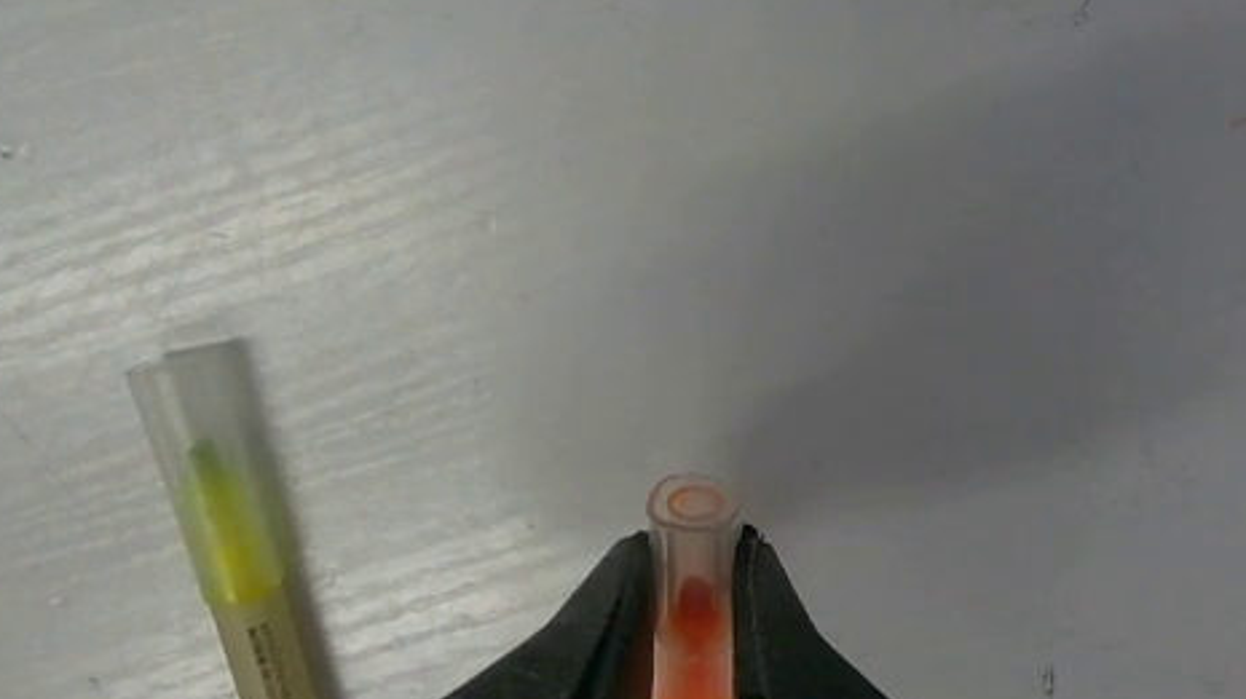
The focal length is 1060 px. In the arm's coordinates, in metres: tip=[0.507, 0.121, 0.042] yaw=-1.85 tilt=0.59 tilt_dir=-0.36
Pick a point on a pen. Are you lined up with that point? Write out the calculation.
Pen: at (194, 411)
Going straight down, the gripper lands at: (693, 563)
Gap right in the picture ≈ -0.077 m
Gap up in the picture ≈ 0.018 m
Picture right, in the arm's axes = (cos(yaw), sin(yaw)) = (cos(-1.85), sin(-1.85)) = (-0.276, -0.961)
Picture up, in the arm's axes = (-sin(yaw), cos(yaw)) = (0.961, -0.276)
Move = gap right × picture right + gap up × picture up = -0.077 × (-0.276, -0.961) + 0.018 × (0.961, -0.276) = (0.039, 0.069) m
Goal = tip + move = (0.507, 0.121) + (0.039, 0.069) = (0.546, 0.190) m
Distance to move = √(0.039² + 0.069²) = 0.079 m
Lined up (within 0.02 m)? 0.079 ≥ 0.02, so no
